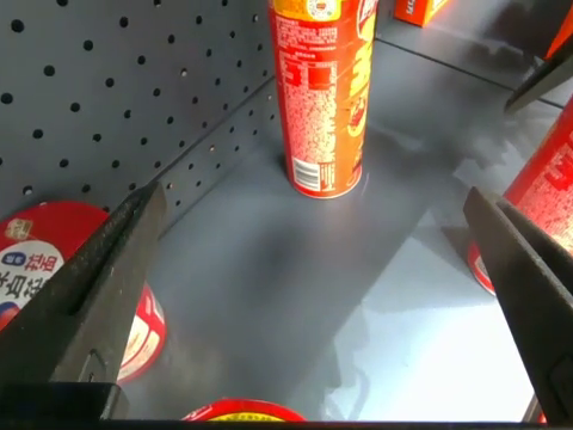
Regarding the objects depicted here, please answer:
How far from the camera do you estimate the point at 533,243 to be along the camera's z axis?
100 millimetres

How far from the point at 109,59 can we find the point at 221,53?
0.090 m

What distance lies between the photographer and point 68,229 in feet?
0.717

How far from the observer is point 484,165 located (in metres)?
0.339

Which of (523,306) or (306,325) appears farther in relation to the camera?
(306,325)

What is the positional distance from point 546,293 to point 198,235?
0.276 metres

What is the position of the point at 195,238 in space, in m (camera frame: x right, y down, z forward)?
(-0.076, 0.020, 0.329)

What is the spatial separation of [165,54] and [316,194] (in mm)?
157

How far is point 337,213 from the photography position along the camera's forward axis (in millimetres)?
325

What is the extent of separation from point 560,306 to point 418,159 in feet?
0.917

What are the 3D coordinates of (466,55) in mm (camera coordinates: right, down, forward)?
(194, -172, 424)

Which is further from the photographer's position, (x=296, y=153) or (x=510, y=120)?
(x=510, y=120)

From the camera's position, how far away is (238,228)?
329mm

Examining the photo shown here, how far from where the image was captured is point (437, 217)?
0.314m

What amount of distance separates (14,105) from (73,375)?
0.186 meters

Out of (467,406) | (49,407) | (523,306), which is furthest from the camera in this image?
(467,406)

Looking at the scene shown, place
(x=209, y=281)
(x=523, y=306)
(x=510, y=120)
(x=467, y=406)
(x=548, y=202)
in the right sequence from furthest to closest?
(x=510, y=120) → (x=209, y=281) → (x=467, y=406) → (x=548, y=202) → (x=523, y=306)

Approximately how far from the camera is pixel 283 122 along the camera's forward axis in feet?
0.961

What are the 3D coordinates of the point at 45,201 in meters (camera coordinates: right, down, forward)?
(-0.149, -0.008, 0.240)

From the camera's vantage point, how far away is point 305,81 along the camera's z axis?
248 millimetres

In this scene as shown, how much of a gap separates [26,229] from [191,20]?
0.166 m

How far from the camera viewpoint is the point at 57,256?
21.1 centimetres

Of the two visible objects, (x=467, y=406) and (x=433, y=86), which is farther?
(x=433, y=86)
